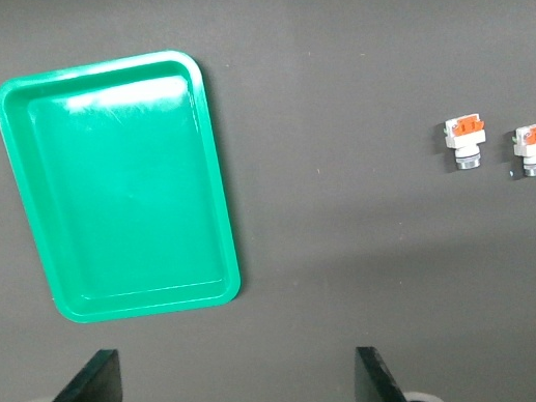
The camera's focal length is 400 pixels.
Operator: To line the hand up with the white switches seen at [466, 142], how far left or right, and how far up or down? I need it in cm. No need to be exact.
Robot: Right: 25 centimetres and up: 13 centimetres.
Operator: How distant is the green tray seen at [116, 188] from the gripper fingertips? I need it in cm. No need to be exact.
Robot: 44 centimetres.
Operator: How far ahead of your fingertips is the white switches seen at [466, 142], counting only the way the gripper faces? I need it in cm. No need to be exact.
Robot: 33 centimetres.
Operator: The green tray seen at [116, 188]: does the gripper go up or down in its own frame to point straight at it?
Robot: Up.
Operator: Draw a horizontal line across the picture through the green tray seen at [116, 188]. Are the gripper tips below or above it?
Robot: Below.
